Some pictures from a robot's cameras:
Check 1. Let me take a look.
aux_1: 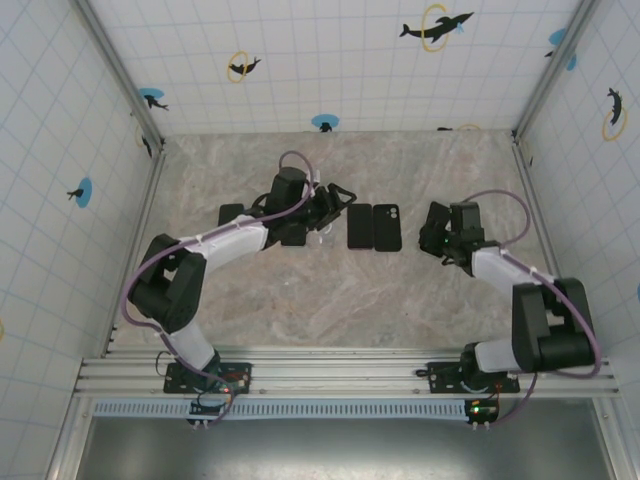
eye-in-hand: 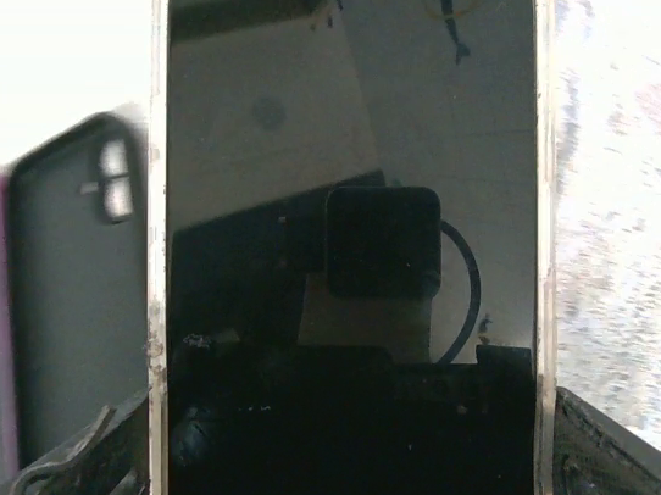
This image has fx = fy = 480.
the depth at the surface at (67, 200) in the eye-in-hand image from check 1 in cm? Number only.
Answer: 20.0
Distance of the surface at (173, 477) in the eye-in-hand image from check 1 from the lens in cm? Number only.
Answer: 8.8
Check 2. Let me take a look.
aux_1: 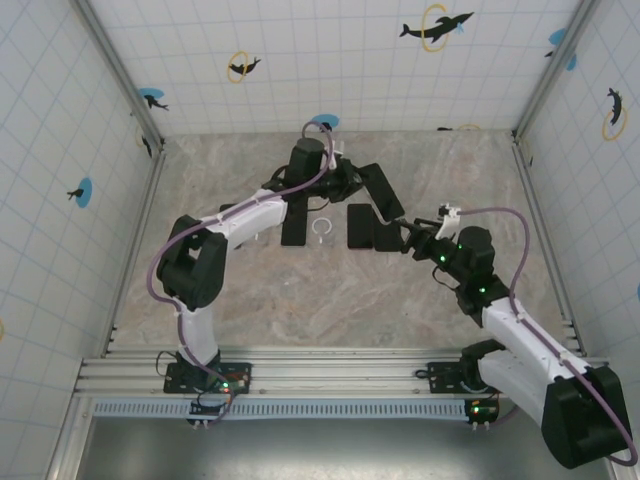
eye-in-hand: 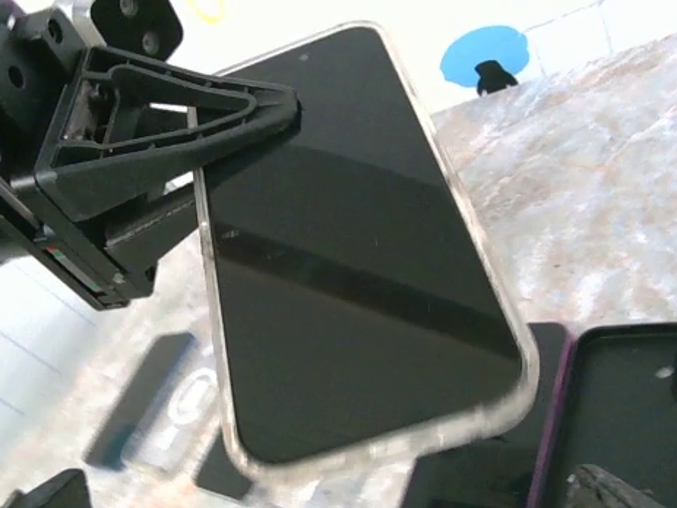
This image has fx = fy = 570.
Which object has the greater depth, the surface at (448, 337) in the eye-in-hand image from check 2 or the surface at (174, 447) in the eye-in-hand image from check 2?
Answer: surface at (174, 447) in the eye-in-hand image from check 2
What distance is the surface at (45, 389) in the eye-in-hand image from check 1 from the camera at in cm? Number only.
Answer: 18.8
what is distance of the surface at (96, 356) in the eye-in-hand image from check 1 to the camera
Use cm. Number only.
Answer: 18.2
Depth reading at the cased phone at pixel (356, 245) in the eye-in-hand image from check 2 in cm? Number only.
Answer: 15.4
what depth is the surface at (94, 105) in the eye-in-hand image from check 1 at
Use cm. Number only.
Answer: 20.8
